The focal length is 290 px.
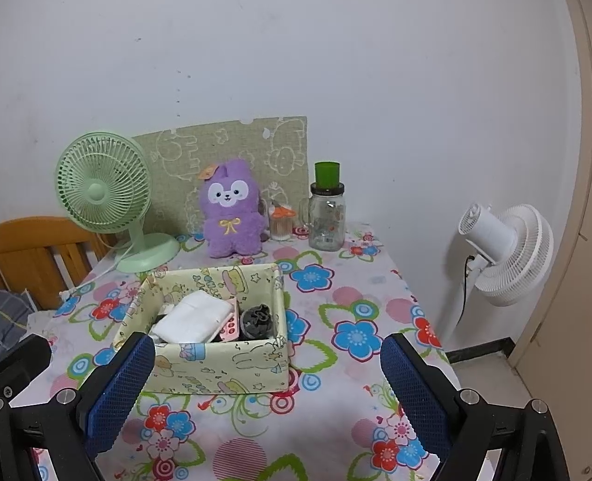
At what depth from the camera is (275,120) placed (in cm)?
63.0

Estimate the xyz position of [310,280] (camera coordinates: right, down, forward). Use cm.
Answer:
(2.7, 7.4, 53.3)

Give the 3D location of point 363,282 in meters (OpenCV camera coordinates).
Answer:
(0.127, 0.078, 0.519)

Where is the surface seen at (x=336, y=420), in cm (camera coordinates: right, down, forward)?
(5.1, 20.3, 27.8)

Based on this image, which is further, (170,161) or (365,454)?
(170,161)

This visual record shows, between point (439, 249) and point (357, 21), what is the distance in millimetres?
680

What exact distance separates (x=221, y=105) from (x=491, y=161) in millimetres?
774

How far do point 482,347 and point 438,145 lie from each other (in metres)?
1.03

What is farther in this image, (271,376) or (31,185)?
(31,185)

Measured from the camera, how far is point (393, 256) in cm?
81.0

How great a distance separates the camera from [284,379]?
298 mm

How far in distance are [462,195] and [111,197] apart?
2.911ft

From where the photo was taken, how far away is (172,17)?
0.48 metres

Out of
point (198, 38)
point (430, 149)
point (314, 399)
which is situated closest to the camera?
point (314, 399)

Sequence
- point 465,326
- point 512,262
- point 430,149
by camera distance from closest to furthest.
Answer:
1. point 512,262
2. point 430,149
3. point 465,326

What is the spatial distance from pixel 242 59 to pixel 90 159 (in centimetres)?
39.7

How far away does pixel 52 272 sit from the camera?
0.72 m

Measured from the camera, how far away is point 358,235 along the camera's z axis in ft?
2.27

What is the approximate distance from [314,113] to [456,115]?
398 millimetres

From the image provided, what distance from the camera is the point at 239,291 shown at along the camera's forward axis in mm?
407

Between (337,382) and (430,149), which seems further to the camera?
(430,149)

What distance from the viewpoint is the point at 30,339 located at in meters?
0.08

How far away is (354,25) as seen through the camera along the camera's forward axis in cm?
52.9
